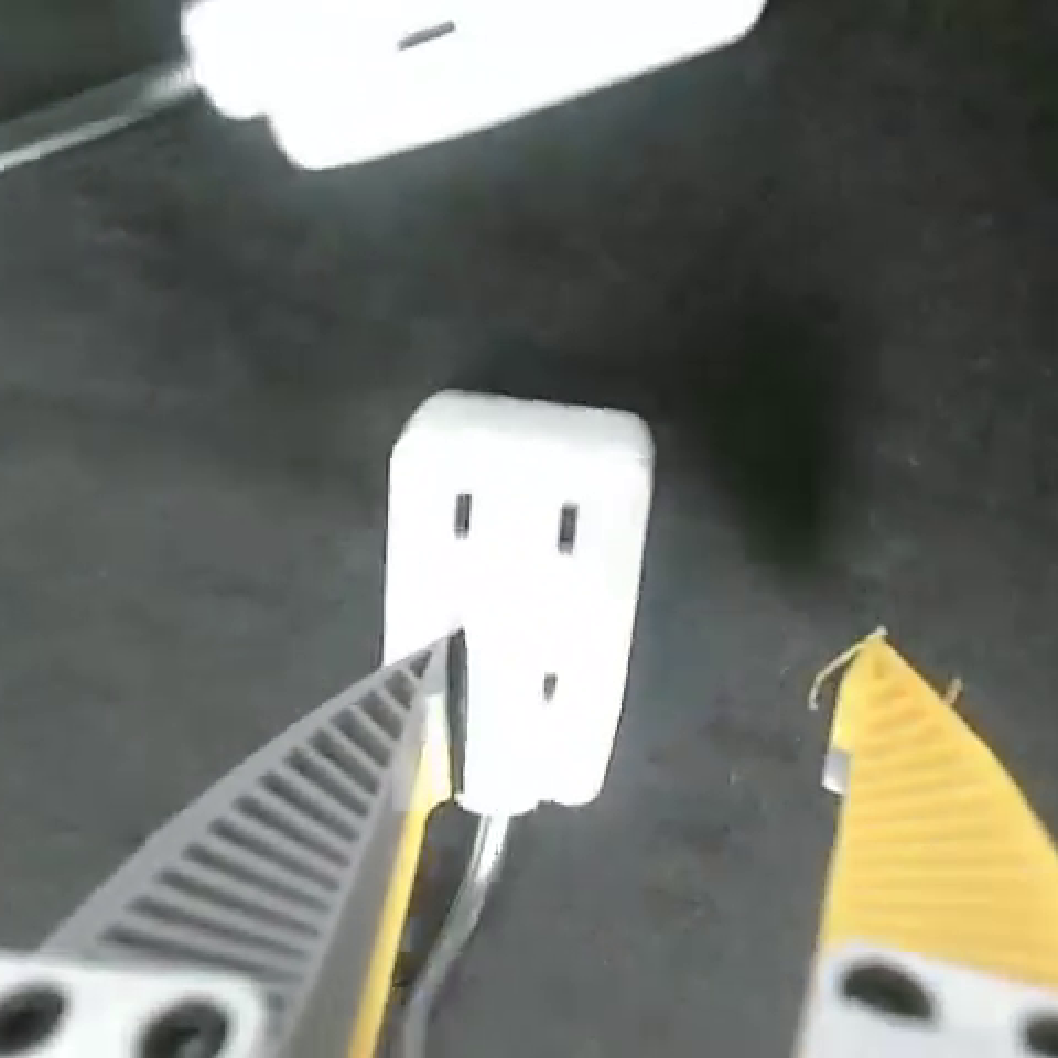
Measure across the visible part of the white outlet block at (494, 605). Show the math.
Real size ≈ 3.2 cm
Opposite edges: (386, 592), (634, 622)
Size in the image = √((634 - 386)² + (622 - 592)²) = 250 px
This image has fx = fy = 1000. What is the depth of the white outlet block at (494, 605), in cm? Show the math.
Depth = focal length × real size / size in the image = 1000 × 3.2 / 250 = 12.8 cm
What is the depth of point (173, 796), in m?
0.16
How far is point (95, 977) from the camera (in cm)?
7.4
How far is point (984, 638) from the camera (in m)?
0.13
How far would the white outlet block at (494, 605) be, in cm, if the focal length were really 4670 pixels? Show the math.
Depth = focal length × real size / size in the image = 4670 × 3.2 / 250 = 59.8 cm
